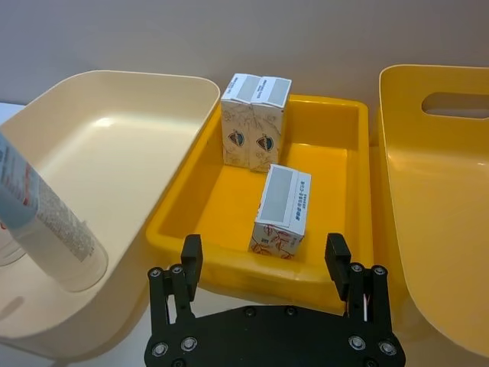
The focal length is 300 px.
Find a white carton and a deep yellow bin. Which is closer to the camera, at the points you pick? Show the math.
White carton: at (279, 228), depth ~ 20.4 cm
Deep yellow bin: at (211, 200), depth ~ 35.6 cm
Compare the depths: 20.4 < 35.6
Closer to the camera: white carton
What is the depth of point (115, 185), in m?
0.388
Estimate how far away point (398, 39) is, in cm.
31.5
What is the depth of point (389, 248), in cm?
19.3
